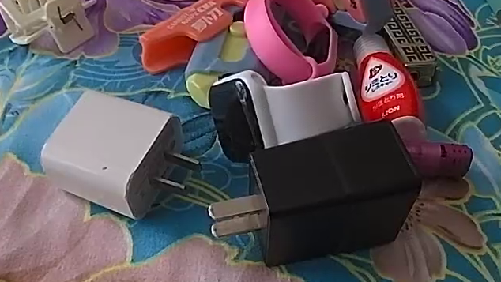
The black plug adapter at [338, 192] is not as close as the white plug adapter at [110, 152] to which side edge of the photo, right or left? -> left
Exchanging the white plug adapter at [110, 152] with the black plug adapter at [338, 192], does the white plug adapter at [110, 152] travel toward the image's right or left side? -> right
